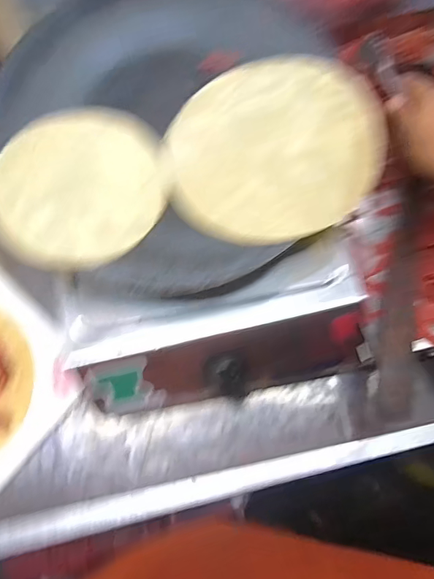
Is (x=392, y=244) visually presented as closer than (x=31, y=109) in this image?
No

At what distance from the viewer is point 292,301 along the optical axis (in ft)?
1.391

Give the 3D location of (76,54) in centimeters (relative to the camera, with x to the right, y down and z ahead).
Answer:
(-13.5, -22.6, 43.0)

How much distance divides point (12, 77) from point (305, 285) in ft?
1.115

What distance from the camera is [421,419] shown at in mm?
480

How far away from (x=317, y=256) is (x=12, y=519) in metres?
0.416

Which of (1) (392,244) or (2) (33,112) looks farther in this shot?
(1) (392,244)

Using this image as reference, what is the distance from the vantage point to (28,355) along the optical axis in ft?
1.685

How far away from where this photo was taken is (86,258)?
0.384m

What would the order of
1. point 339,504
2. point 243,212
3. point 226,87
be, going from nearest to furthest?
1. point 243,212
2. point 226,87
3. point 339,504

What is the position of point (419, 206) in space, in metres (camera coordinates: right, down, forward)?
(0.224, -0.091, 0.498)

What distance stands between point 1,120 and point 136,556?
1.493 ft

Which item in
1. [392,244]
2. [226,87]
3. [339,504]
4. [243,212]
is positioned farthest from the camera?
[339,504]

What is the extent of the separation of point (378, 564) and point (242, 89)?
0.420m

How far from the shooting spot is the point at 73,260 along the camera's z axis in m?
0.381

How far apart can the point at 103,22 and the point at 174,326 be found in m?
0.301

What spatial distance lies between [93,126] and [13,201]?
105 mm

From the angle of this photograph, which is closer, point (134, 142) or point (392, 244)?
point (134, 142)

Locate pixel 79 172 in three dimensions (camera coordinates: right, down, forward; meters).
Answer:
(-0.124, -0.106, 0.404)

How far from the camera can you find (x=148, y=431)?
488mm

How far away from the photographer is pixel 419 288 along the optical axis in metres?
0.489

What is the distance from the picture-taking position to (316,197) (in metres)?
0.386

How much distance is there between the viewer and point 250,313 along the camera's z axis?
42.2cm
